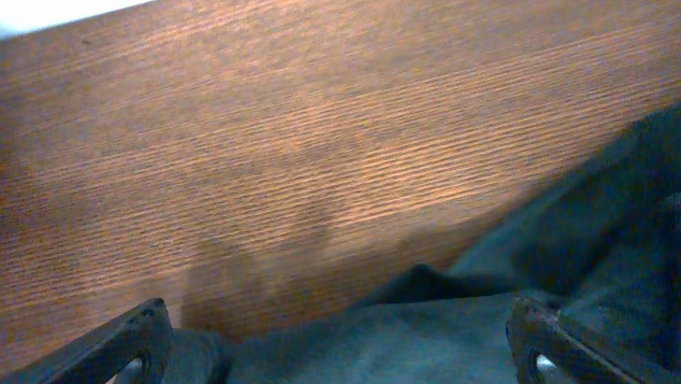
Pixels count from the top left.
Q1. Estimate the camera's range to the surface at (22, 79). (Unit: mm)
A1. 191

Q2. Checking: how far is the surface at (78, 164) from my camera right now? (Unit: mm)
A2. 181

Q3. What's the distance from my viewpoint to the surface at (616, 43)? (Unit: mm)
A3. 172

Q4. Find the depth of the surface at (492, 285). (Unit: mm)
A4. 151

Q5. Camera distance of the surface at (197, 228)? (Unit: mm)
A5. 171

